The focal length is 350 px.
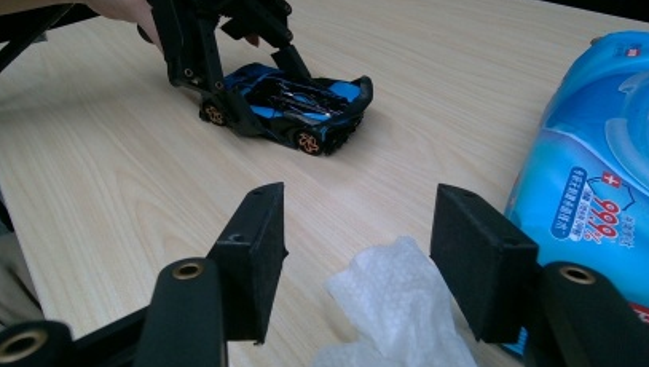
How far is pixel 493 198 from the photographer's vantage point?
0.220 metres

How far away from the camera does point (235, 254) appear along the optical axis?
0.068 meters

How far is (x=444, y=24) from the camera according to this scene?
1.355 feet

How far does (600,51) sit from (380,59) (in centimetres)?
18.8

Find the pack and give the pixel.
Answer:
(601, 166)

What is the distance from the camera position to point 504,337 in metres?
0.074

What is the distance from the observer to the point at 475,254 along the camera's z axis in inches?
3.03

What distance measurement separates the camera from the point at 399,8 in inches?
17.94

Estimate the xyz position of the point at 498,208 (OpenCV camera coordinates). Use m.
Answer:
(0.108, 0.015, 0.215)

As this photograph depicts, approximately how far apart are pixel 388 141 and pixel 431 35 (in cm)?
19.9

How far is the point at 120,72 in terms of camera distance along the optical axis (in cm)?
36.7

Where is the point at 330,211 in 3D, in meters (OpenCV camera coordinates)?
(0.004, 0.018, 0.220)

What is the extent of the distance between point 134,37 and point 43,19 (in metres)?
0.130

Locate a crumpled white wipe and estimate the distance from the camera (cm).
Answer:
[394,303], 15.9 cm

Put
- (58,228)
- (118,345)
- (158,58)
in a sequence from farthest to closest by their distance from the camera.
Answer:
(158,58) > (58,228) > (118,345)

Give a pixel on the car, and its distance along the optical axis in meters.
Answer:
[306,104], 0.254 meters

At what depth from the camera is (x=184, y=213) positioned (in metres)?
0.225

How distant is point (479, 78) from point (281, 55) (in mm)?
184

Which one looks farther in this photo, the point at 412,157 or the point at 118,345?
the point at 412,157
